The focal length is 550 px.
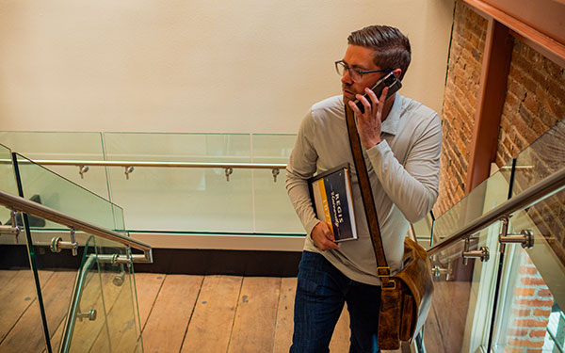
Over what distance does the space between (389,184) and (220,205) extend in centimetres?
296

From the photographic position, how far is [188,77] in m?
5.43

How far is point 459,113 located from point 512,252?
2.74 m

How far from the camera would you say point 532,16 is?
2492mm

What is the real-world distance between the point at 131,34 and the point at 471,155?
11.1 ft

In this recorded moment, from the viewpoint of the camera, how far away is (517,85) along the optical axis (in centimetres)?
343

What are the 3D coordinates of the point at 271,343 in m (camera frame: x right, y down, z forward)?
(-0.08, 1.18, 3.88)

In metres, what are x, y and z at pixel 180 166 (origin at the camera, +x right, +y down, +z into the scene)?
(-0.86, -0.09, 4.60)

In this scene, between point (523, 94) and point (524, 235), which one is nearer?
point (524, 235)

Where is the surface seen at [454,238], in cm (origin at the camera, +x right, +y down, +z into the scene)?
(72, 26, 229)

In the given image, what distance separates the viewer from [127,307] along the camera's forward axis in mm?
3252

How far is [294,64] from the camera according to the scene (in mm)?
5316

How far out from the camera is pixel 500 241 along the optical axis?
2002 mm

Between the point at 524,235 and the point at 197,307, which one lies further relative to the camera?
the point at 197,307

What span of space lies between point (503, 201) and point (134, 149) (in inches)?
135

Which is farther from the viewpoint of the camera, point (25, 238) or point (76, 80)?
point (76, 80)

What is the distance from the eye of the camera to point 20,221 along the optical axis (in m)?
1.96

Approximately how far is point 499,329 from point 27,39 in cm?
505

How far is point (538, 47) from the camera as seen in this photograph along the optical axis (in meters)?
2.72

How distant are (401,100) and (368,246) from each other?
0.57 m

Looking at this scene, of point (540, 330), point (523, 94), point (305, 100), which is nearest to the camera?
point (540, 330)

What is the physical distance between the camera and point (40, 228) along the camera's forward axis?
211 cm

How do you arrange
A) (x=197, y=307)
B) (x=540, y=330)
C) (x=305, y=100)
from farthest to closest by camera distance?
(x=305, y=100), (x=197, y=307), (x=540, y=330)
